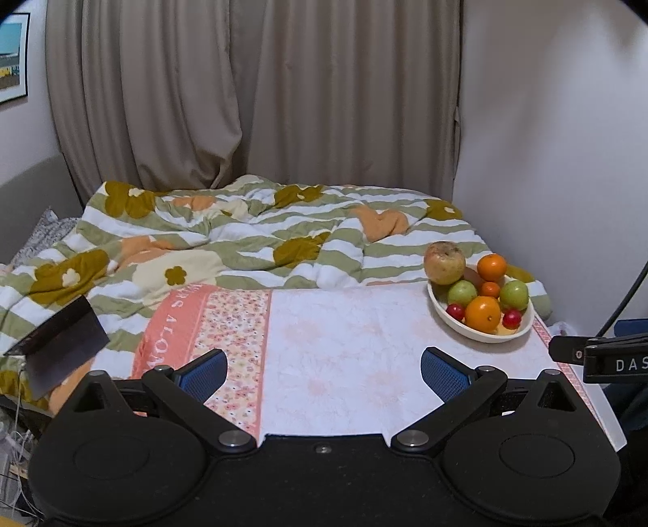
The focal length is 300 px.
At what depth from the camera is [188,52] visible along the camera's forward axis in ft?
3.127

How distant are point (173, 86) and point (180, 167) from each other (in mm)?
415

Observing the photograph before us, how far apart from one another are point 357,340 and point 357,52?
135.2 centimetres

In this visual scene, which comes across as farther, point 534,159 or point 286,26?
point 286,26

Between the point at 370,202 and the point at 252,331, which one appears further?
the point at 370,202

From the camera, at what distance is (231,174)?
1425 millimetres

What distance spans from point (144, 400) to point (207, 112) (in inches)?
55.59

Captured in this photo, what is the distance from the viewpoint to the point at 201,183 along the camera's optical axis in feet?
4.561

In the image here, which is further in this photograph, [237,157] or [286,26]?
[237,157]

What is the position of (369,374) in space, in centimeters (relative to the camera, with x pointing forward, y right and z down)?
(37.9, 5.9, 11.9)

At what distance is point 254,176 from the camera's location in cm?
141.3

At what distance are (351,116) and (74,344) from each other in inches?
57.25

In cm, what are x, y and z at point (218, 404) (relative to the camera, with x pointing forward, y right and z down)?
(33.4, -12.9, 14.8)

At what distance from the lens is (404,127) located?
1405 millimetres

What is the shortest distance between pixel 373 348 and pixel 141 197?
106.4 centimetres

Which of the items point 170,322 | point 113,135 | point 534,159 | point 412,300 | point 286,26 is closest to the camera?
point 170,322

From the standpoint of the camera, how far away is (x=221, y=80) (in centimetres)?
106.1

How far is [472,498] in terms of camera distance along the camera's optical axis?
39mm

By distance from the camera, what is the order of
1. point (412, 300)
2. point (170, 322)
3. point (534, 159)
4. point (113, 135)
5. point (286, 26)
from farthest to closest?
point (113, 135), point (286, 26), point (534, 159), point (412, 300), point (170, 322)

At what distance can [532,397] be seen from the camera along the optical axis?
7.1cm

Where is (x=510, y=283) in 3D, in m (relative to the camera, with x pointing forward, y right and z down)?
(0.452, 0.321, 0.001)

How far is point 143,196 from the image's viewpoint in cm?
100.4

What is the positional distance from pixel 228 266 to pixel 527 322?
0.768 m
